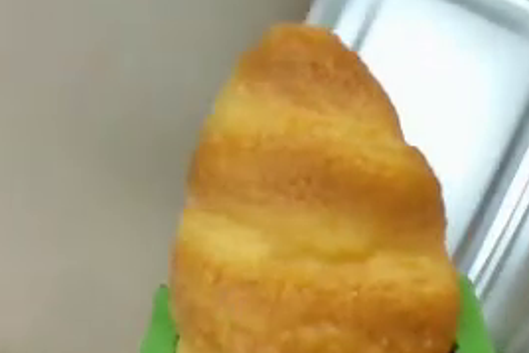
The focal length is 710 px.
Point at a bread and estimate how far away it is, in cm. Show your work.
Location: (316, 255)
Edges: (168, 288), (461, 315)
Size in the image = √((461 - 168)² + (315 - 288)²) = 294 px
Physical size ≈ 5.0 cm
Depth = focal length × physical size / size in the image = 710 × 5.0 / 294 = 12.1 cm
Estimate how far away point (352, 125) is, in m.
0.118
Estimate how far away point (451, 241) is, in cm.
28.8
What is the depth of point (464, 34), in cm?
26.8
